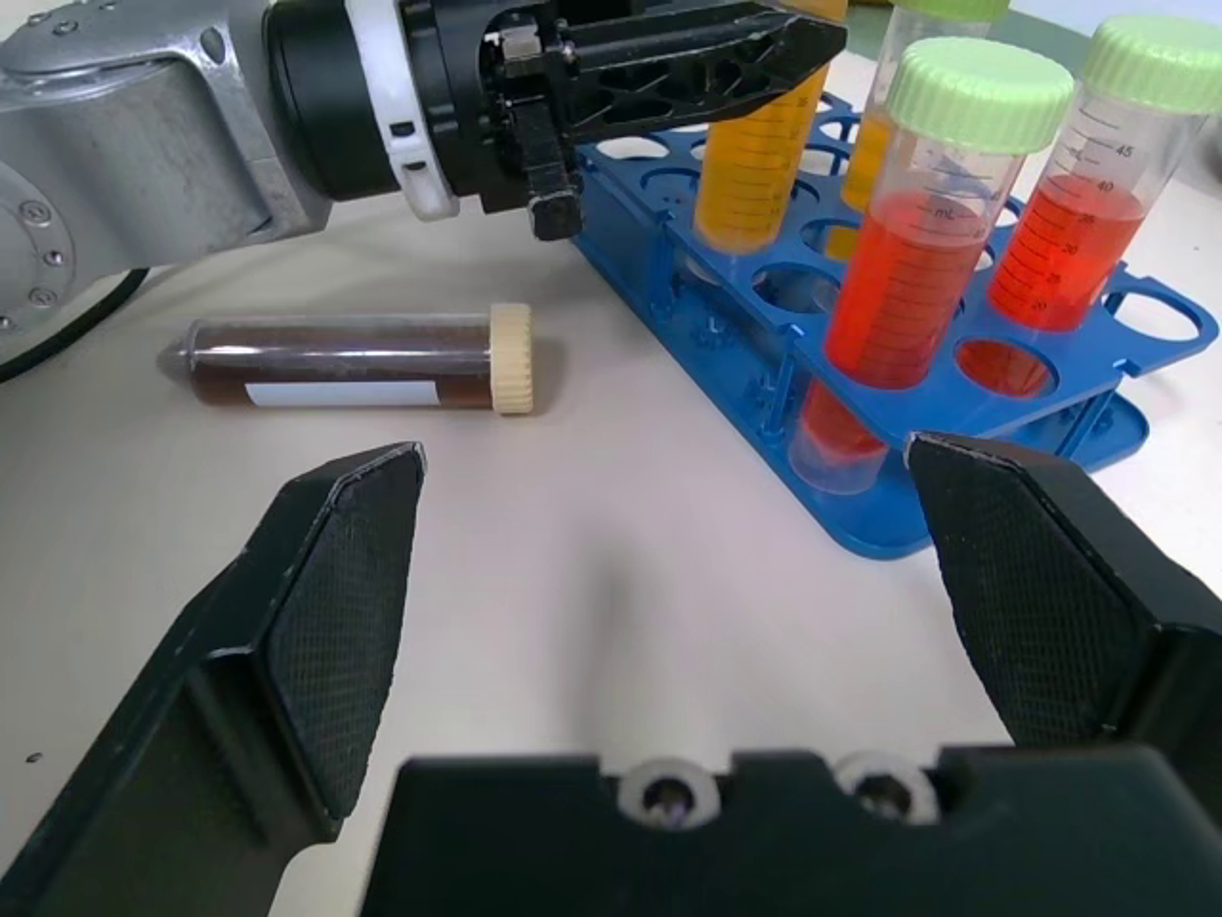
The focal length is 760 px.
Determine the length of the dark test tube. (Unit: mm) Answer in a sentence.
It's 100 millimetres long.
Planning a pinch grasp on the dark test tube: how wide is it in mm? Tell me briefly.
28 millimetres, roughly.
